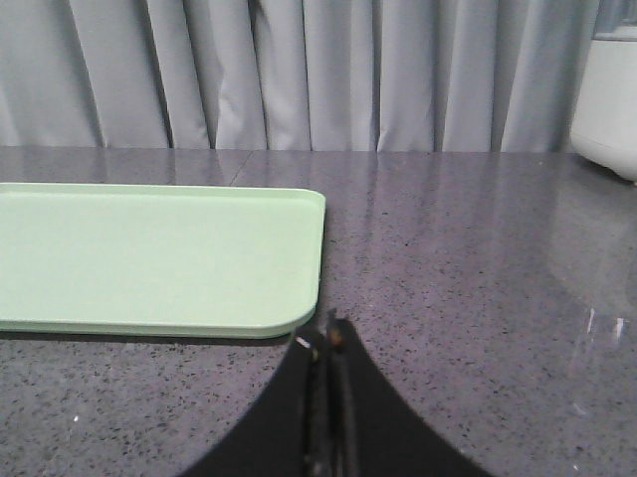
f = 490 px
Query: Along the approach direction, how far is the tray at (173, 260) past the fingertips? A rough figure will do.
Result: 25 centimetres
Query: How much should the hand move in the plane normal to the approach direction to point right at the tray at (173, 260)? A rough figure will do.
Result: left by 12 centimetres, down by 9 centimetres
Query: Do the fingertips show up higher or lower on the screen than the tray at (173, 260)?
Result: lower
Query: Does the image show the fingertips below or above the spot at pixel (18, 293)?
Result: below
